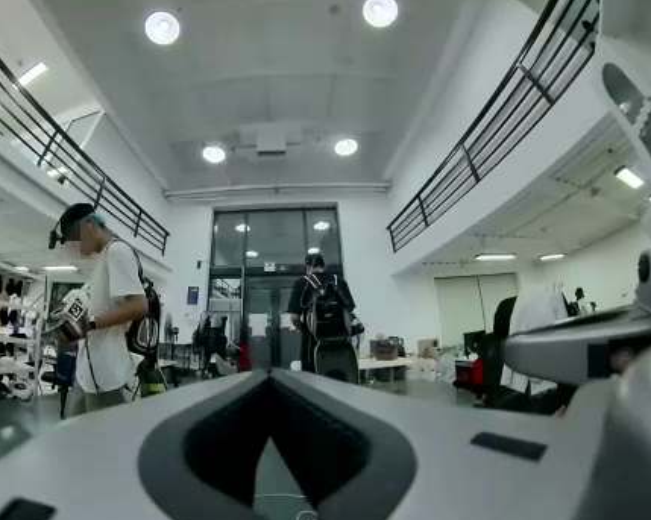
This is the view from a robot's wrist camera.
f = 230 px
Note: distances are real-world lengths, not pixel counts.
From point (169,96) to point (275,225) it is 3.98 metres.
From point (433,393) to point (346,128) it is 5.72 metres.
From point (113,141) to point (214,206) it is 2.96 metres.
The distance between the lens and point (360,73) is 3.97 metres.
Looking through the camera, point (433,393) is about 3.55 metres away.
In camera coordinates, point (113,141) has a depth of 2.90 metres.
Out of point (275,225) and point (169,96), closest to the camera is point (169,96).
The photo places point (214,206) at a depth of 5.54 metres.
